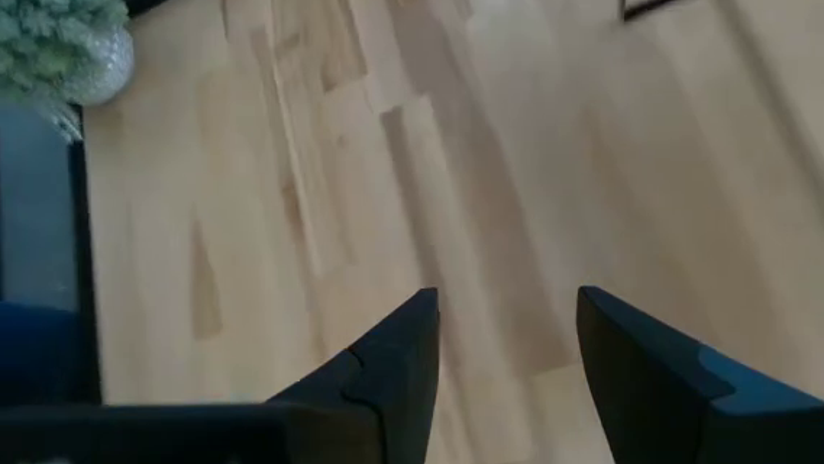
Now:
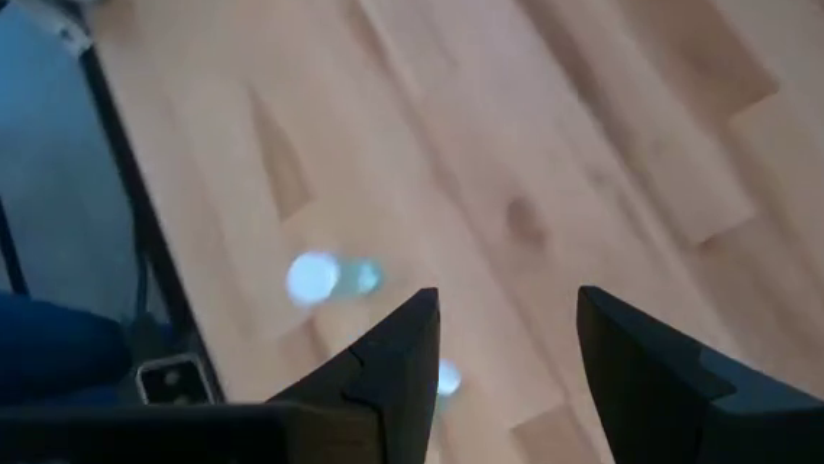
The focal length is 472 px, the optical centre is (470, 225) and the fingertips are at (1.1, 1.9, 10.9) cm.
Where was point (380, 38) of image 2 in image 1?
[301, 212]
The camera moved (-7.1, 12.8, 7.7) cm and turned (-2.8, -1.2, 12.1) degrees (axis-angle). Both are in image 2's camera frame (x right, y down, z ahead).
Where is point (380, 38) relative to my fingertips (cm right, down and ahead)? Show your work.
Match in image 1: (301, 212)
Lens distortion: small
With the camera's turn undone = (301, 212) rotated by (2.8, 1.2, -12.1) degrees = (310, 224)
Disparity in y = 224 − 38 = 186 px
Pixels from centre = 224 − 225 = -1 px
Depth = (focal length × move down − pixels from centre × move ahead) / disparity = (472 × 12.8 − (-1) × 7.7) / 186 = (6041.6 − (-7.7)) / 186 = 6049.3 / 186 = 32.5 cm
Right of the camera = (x − centre x) × depth / focal length = (380 − 470) × 32.5 / 472 = -6.2 cm
Down from the camera = (y − centre y) × depth / focal length = (38 − 225) × 32.5 / 472 = -12.9 cm
From the fingertips = (right, down, depth) − fingertips = (-6.2, -12.9, 32.5) − (1.1, 1.9, 10.9) = (-7.3, -14.8, 21.6) cm
Between the fingers? no
